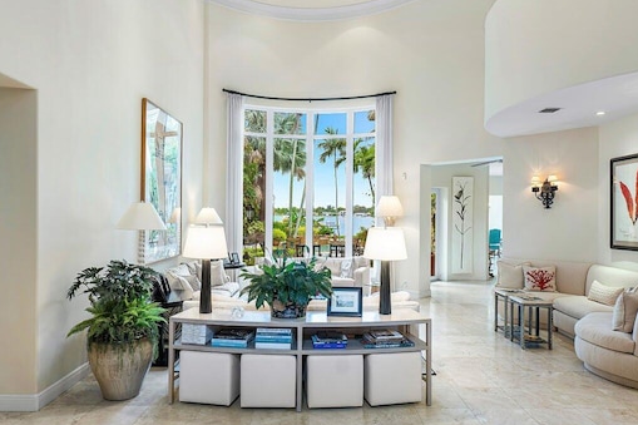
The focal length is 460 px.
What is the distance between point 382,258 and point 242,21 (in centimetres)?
716

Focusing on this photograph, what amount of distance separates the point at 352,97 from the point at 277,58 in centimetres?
177

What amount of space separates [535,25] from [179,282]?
16.9 ft

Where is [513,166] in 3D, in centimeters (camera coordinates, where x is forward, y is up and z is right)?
(799, 79, 330)

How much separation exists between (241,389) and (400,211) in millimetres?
5889

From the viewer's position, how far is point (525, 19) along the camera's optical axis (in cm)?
556

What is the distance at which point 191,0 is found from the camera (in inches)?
315

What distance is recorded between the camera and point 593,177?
7224mm

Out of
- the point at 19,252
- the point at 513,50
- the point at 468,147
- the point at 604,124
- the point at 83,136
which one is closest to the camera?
the point at 19,252

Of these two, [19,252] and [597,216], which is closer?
[19,252]

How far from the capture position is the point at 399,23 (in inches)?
368

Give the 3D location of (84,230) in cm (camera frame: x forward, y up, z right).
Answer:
(429, -17, -224)

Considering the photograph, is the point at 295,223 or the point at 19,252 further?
the point at 295,223

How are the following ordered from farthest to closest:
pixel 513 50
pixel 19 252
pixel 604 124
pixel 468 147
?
pixel 468 147, pixel 604 124, pixel 513 50, pixel 19 252

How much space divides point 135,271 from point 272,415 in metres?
1.84

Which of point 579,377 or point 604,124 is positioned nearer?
point 579,377

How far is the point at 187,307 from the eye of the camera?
4.55 metres

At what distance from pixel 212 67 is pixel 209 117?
1.00m

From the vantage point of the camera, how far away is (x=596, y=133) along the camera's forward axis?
7.17m

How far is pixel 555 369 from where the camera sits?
4.92 m

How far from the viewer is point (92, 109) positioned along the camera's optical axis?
4.44 m

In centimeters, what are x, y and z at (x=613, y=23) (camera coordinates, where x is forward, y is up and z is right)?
(453, 179, 279)

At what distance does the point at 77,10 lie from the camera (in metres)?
4.17
